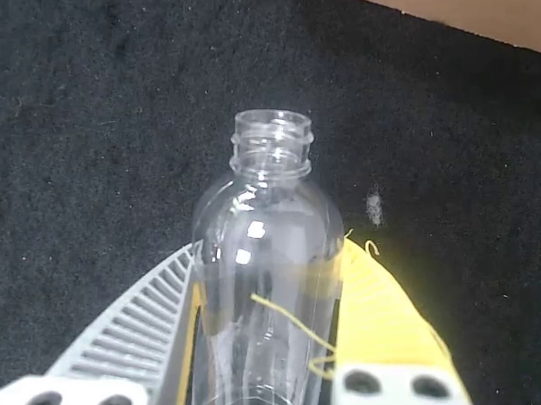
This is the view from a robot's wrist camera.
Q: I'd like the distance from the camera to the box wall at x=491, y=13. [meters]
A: approx. 0.148 meters
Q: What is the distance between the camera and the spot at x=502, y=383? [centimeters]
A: approx. 18.5 centimeters
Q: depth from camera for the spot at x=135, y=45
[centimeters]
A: approx. 16.8 centimeters
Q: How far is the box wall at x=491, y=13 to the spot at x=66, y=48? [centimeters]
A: approx. 16.6 centimeters
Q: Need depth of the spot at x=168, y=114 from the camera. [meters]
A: approx. 0.171 meters
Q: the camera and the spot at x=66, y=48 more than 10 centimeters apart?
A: yes
